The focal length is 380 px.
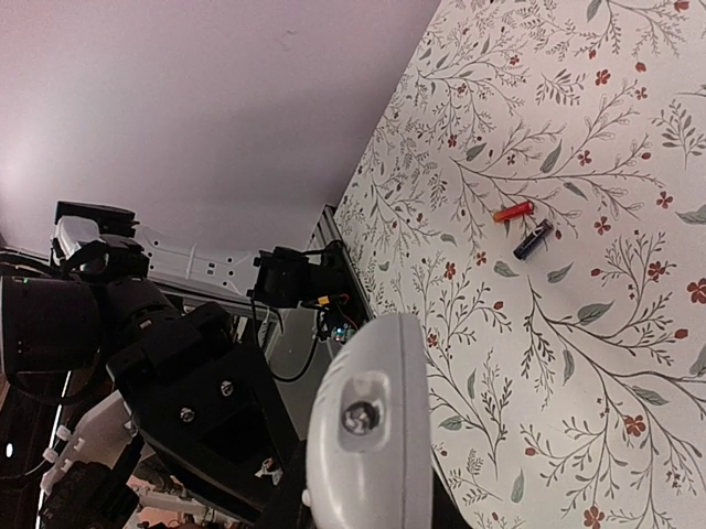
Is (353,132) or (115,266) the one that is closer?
(115,266)

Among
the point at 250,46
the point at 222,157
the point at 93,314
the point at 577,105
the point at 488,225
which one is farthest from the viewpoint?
the point at 222,157

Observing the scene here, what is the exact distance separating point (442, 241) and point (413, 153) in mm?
163

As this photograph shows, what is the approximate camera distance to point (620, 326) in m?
0.21

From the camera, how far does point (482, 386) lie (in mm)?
316

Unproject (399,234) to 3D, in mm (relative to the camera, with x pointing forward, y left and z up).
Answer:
(499, -60, 39)

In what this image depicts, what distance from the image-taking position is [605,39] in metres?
0.25

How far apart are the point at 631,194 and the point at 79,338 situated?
37.3 centimetres

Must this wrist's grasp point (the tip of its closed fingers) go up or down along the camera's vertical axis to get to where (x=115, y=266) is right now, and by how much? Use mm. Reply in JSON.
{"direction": "up", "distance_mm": 50}

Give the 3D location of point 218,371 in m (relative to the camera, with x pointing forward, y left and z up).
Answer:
(0.148, 0.057, -0.046)

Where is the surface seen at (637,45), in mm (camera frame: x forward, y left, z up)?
(217, -237, 183)

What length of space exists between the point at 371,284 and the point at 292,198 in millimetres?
300

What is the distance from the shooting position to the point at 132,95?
53.8 centimetres

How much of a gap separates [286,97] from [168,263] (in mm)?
357

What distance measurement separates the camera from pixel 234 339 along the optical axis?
0.18 m

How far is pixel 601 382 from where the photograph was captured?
21.6 cm

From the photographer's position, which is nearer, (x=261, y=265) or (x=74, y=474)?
(x=74, y=474)

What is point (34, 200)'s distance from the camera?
1.877 feet

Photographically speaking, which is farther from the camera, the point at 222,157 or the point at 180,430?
the point at 222,157

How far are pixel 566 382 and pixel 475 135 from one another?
28.3 centimetres

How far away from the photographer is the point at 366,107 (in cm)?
66.5

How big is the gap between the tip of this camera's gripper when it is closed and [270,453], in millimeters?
74

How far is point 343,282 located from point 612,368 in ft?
1.41

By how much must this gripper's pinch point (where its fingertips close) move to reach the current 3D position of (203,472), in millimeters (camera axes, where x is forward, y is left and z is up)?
(25, 58, -26)

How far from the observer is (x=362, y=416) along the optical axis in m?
0.06

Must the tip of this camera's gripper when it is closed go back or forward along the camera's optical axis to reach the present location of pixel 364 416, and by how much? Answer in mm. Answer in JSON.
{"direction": "back", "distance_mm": 32}

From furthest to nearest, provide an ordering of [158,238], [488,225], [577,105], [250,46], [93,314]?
[250,46], [158,238], [488,225], [577,105], [93,314]
